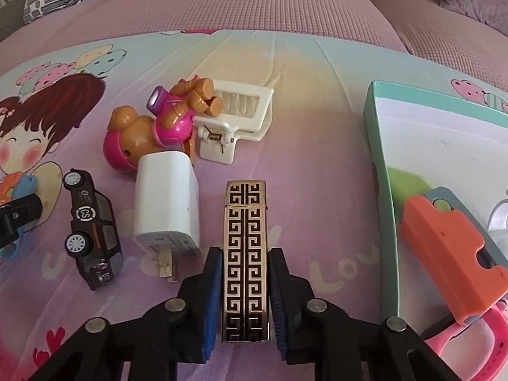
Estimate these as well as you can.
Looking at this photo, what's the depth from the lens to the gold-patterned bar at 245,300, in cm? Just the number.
10.2

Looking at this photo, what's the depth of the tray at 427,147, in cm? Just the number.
15.4

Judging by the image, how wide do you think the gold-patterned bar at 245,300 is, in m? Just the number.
0.018

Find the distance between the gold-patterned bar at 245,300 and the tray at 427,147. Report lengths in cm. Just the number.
15.9

